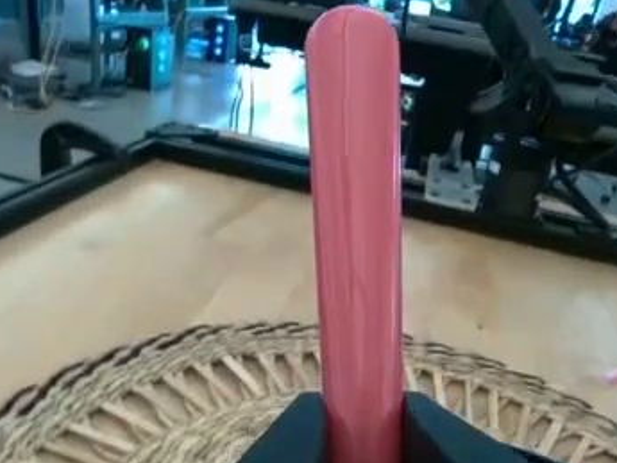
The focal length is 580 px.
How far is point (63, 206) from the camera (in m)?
0.47
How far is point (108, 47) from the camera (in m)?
4.49
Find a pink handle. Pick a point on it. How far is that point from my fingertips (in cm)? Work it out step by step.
Where the fingertips would meet: pixel (357, 413), depth ≈ 11.0 cm
Pink handle: pixel (353, 43), depth ≈ 9.2 cm
Forward = object depth - fingertip depth = 9.2 - 11.0 = -1.8 cm
Right of the fingertips ≈ -0.2 cm
Down from the fingertips ≈ -6.2 cm
Distance = sqrt(forward^2 + right^2 + down^2) = sqrt((-1.8)^2 + (-0.2)^2 + (-6.2)^2) = 6.5 cm
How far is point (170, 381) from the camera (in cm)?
29.0
